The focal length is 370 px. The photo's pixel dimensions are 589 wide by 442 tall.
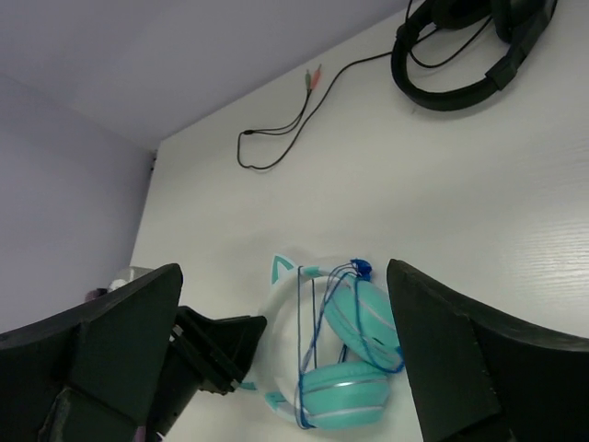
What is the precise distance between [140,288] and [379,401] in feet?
0.979

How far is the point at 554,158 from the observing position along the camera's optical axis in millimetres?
344

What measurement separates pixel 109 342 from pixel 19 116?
2.868ft

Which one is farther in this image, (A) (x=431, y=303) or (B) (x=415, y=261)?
(B) (x=415, y=261)

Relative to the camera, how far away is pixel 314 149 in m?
0.557

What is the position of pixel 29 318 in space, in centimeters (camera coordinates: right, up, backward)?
(-51.1, -18.1, -69.0)

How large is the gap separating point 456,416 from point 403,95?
0.466 metres

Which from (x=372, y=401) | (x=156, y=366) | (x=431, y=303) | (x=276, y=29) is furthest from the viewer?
(x=276, y=29)

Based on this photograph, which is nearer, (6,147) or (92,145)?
(6,147)

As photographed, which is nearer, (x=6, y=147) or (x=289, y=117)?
(x=289, y=117)

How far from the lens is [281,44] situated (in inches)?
24.51

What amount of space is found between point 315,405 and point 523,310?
20.5 centimetres

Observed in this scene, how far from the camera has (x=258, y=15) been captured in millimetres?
574

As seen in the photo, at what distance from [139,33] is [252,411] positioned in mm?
627

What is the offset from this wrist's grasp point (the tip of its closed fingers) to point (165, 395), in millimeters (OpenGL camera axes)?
(-109, -130, -165)

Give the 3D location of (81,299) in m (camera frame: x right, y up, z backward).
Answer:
(-0.457, -0.162, -0.767)

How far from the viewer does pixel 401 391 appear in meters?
0.358

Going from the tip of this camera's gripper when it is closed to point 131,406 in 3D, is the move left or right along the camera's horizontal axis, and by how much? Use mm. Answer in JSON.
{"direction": "left", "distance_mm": 43}

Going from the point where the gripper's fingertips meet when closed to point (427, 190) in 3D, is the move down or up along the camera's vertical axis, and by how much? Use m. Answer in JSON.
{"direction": "up", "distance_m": 0.058}

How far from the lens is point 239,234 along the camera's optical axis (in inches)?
23.45

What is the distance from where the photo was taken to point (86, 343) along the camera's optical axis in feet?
0.273

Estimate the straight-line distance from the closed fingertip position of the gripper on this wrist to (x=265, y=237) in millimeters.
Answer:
409

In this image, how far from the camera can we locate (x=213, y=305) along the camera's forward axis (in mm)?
577

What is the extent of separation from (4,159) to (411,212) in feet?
2.543

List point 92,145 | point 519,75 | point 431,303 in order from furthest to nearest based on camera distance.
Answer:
point 92,145 → point 519,75 → point 431,303

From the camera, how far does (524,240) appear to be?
33.6 centimetres

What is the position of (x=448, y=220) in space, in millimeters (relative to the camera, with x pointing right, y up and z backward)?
(163, 3, -388)
